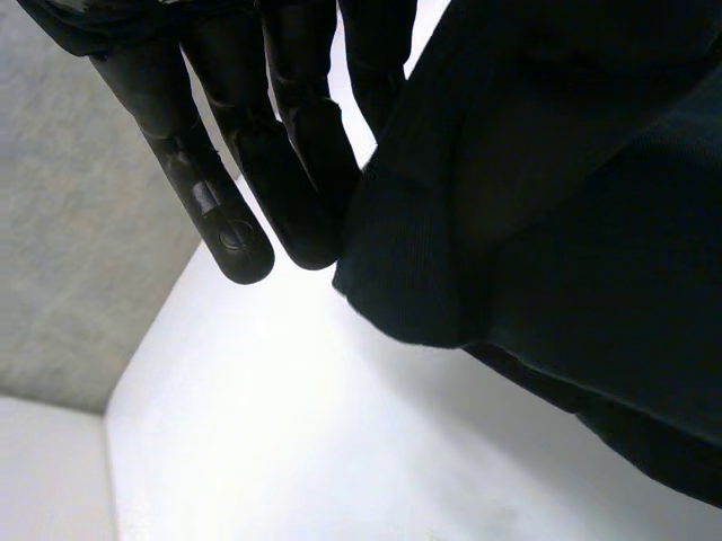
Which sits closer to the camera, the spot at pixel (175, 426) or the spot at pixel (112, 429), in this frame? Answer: The nearer one is the spot at pixel (175, 426).
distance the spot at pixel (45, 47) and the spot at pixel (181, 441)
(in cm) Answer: 48.7 cm or so.
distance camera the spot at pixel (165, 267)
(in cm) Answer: Around 67.0 cm.
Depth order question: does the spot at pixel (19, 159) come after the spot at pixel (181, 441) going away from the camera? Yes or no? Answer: yes
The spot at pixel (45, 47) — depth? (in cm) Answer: 52.2 cm, roughly.
